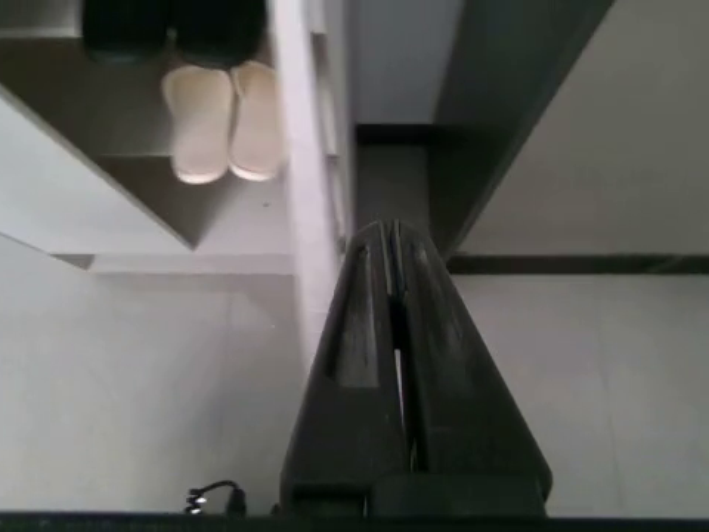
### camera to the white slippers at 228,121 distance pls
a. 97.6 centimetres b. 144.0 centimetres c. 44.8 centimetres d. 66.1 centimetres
d.

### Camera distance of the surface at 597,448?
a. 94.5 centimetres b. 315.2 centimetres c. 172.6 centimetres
a.

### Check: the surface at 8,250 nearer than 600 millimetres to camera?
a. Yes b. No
b.

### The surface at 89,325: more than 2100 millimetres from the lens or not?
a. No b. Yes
a.

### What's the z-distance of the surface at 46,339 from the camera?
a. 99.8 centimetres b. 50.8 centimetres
a.

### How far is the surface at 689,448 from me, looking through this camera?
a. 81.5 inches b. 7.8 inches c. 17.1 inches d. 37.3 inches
d.

